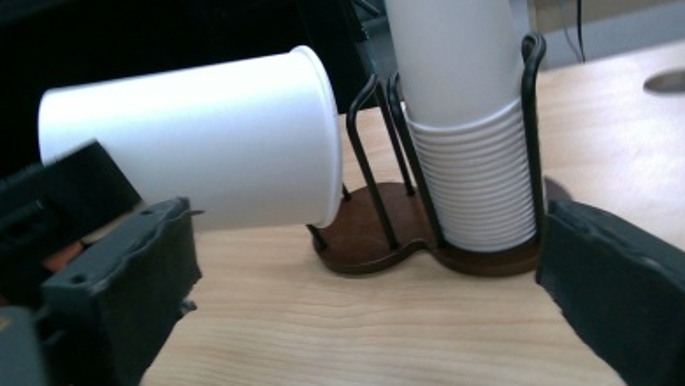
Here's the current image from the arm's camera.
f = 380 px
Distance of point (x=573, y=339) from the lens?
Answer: 205 mm.
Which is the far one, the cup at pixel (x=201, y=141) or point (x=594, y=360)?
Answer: Point (x=594, y=360).
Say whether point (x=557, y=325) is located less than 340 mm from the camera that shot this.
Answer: Yes.
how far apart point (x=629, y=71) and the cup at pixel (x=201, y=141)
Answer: 442 mm.
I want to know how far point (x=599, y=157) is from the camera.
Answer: 307 mm.
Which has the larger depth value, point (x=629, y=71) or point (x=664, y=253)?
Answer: Point (x=629, y=71).
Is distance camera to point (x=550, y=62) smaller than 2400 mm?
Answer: Yes.
